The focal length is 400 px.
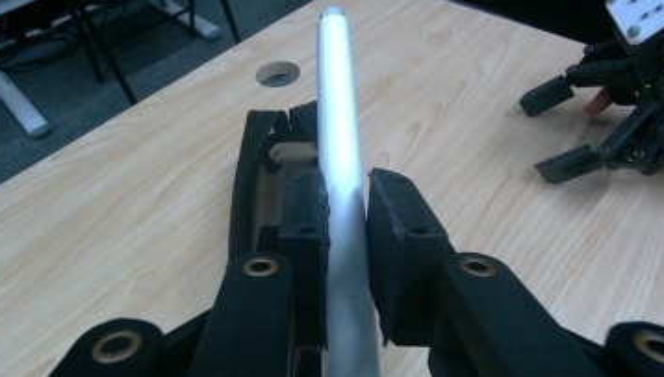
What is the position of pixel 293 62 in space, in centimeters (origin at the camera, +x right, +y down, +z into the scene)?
(-4.4, -14.5, 46.3)

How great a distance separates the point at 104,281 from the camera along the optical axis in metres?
0.292

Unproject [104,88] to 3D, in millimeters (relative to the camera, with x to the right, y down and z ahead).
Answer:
(-855, -378, 1462)

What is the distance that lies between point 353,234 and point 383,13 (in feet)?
1.600

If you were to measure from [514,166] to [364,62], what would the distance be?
0.660ft

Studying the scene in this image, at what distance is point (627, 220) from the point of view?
31.4 centimetres

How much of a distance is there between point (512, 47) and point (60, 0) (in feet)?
6.763

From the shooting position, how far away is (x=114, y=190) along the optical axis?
1.149 ft

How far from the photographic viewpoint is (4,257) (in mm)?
308

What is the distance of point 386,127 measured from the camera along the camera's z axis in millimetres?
389

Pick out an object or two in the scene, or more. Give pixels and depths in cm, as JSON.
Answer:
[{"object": "lid", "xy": [336, 119], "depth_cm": 13.3}]

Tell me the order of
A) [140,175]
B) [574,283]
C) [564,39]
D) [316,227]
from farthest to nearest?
[564,39], [140,175], [574,283], [316,227]

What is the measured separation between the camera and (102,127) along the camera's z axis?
405 millimetres

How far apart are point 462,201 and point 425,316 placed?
263mm

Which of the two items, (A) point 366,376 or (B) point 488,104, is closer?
(A) point 366,376

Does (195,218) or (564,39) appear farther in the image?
(564,39)

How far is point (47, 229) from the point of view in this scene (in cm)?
32.5

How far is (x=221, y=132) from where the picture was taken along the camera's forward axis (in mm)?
393
